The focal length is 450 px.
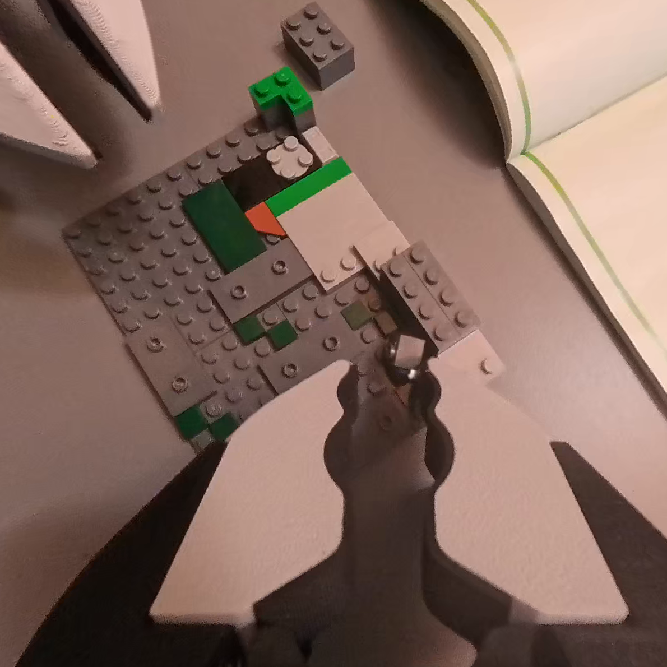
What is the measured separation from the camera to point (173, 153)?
188 millimetres

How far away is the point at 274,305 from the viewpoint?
0.536 ft

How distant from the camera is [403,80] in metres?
0.187

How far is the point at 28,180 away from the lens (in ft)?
0.623

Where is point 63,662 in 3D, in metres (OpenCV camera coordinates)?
(-0.034, 0.042, 0.057)

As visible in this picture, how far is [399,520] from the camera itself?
140 millimetres

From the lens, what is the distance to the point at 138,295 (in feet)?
0.552

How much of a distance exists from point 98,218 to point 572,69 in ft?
0.565

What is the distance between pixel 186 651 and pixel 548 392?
0.433 ft

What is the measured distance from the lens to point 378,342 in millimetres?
155

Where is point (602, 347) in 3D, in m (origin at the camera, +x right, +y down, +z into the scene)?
(0.096, 0.006, 0.149)

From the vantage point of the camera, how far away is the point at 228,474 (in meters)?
0.087

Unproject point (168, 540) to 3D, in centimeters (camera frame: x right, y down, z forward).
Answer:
(-2.6, 3.4, 7.3)

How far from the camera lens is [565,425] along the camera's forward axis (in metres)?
0.143
